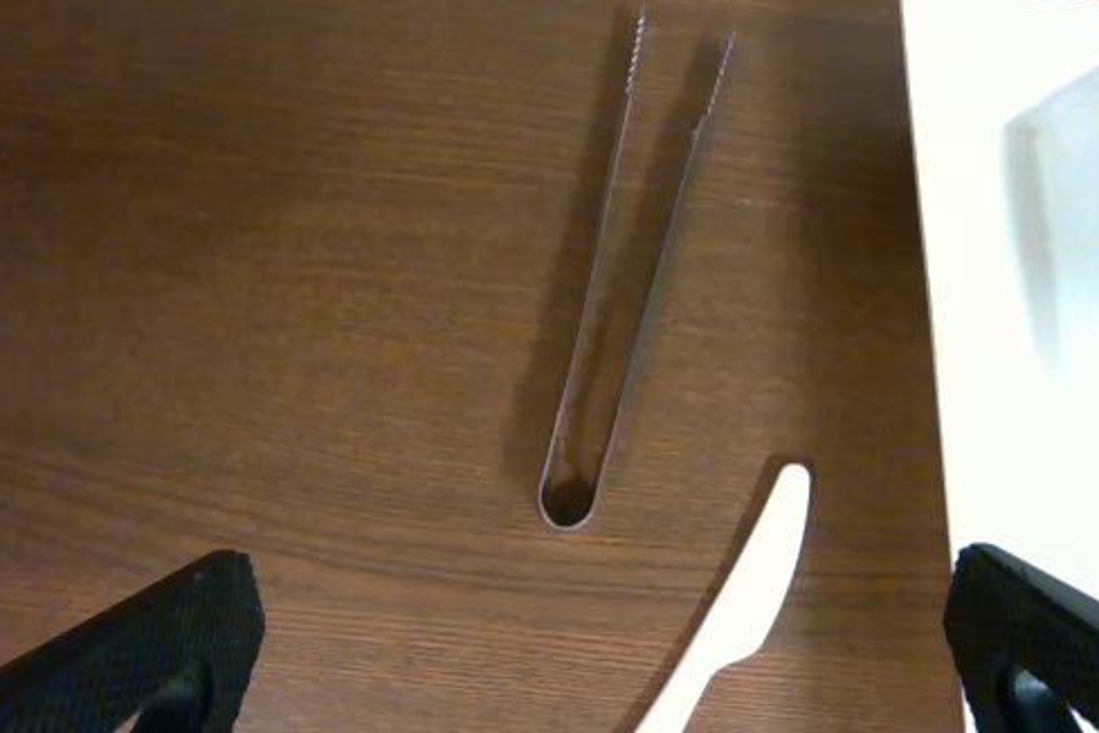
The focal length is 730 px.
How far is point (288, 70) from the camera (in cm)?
33.0
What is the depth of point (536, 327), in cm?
30.2
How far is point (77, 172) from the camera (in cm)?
31.3
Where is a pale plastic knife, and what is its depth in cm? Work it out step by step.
Position in the image: (729, 639)
Edge pixels: (717, 597), (770, 627)
Size in pixels = √((770 - 717)² + (627 - 597)²) = 61 px
Actual size ≈ 2.3 cm
Distance from the camera = focal length · actual size / size in pixels = 730 · 2.3 / 61 = 27.5 cm
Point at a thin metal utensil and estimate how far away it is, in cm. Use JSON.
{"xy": [565, 493], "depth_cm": 28.5}
